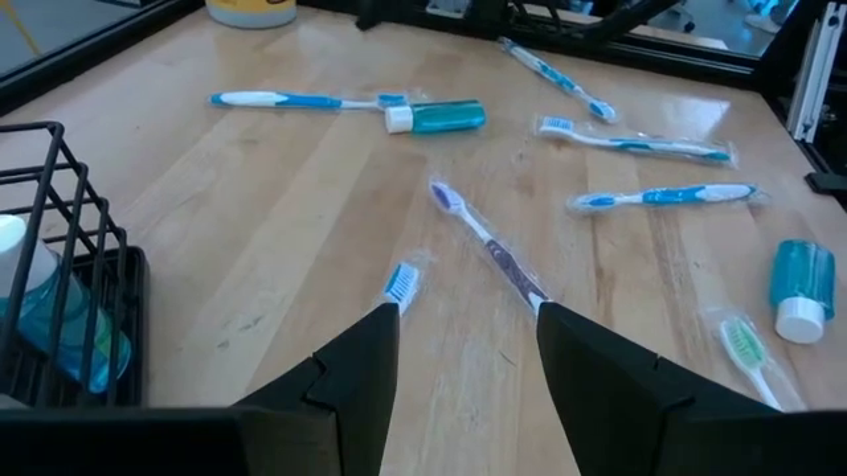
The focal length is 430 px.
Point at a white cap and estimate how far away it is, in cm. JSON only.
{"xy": [801, 317], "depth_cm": 26.3}
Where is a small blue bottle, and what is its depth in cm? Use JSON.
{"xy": [428, 118], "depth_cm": 38.8}
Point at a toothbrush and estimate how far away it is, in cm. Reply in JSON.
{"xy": [601, 107], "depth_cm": 44.6}
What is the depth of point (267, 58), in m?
0.469
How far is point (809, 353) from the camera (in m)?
0.268
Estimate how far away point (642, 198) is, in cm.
35.5
